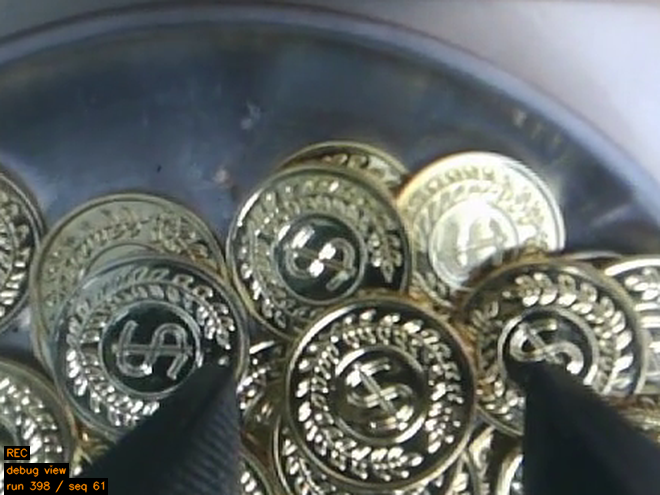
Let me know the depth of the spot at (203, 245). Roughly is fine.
13 cm
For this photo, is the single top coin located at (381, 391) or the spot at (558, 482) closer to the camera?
the spot at (558, 482)
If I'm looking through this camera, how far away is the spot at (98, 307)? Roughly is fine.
13 cm
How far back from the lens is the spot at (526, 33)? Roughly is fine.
13 cm
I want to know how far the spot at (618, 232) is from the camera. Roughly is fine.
13 cm
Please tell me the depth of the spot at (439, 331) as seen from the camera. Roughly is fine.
13 cm
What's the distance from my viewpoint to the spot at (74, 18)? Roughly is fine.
13 cm
